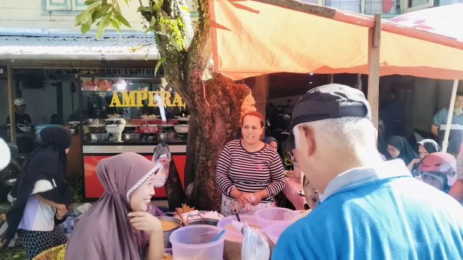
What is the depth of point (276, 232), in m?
2.039
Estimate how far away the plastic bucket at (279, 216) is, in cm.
235.4
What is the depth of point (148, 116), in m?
6.512
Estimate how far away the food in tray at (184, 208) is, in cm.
309.8
